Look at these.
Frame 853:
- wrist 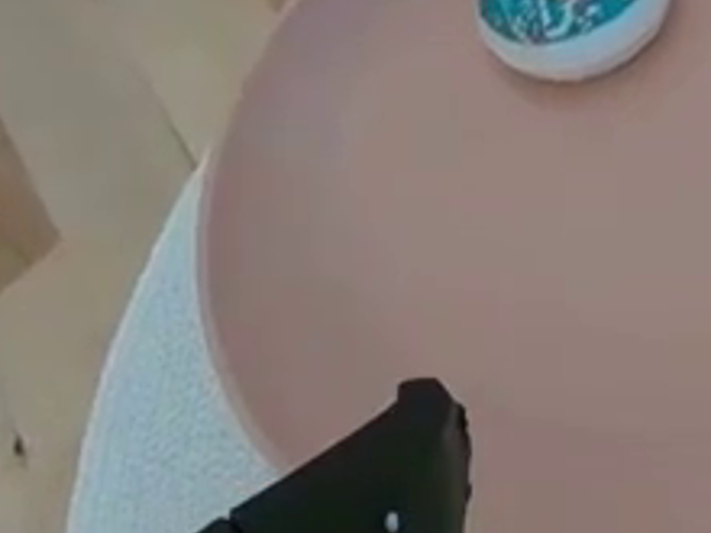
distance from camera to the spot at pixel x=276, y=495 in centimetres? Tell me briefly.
Roughly 8.4cm from the viewpoint.
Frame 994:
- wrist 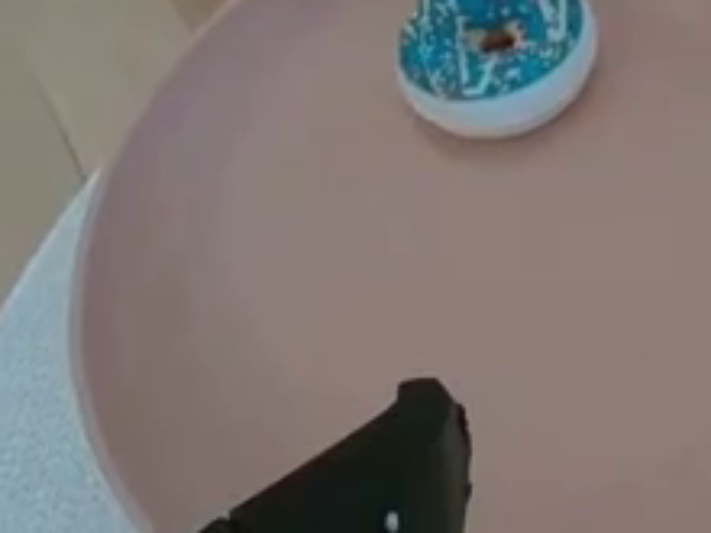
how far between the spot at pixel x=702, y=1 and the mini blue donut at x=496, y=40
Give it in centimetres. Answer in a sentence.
I'd say 5.2cm.
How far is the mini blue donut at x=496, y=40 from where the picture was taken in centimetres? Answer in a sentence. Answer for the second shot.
Its depth is about 24.6cm.
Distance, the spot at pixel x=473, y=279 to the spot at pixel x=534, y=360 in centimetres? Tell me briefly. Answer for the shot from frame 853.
approx 2.6cm
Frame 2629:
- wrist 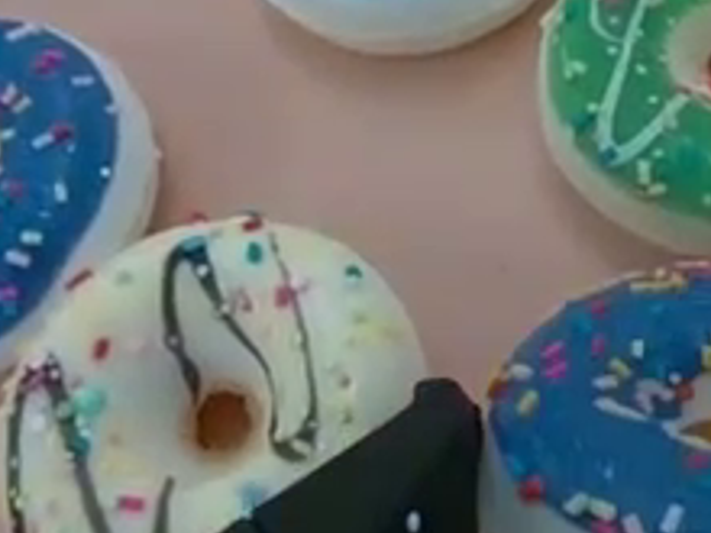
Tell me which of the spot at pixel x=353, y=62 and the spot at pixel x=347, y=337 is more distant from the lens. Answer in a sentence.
The spot at pixel x=353, y=62 is further away.
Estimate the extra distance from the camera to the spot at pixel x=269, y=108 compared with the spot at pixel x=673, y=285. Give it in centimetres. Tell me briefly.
Something like 5.0cm.
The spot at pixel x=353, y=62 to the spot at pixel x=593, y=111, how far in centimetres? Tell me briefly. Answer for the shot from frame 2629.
Straight line: 4.2cm.
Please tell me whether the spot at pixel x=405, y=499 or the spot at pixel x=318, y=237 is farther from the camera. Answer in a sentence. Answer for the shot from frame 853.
The spot at pixel x=318, y=237 is further.
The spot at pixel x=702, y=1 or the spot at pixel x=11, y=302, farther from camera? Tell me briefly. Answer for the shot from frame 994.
The spot at pixel x=11, y=302, by depth.
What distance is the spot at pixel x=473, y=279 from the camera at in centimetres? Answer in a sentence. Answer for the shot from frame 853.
The depth is 24.0cm.
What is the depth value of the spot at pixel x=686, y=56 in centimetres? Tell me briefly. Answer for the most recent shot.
Around 12.6cm.
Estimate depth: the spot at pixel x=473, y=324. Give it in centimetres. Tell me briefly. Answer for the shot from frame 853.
Approximately 23.5cm.
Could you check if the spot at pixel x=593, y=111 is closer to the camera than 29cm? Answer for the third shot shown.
Yes
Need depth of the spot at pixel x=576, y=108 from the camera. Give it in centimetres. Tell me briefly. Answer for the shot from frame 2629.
Estimated at 12.6cm.
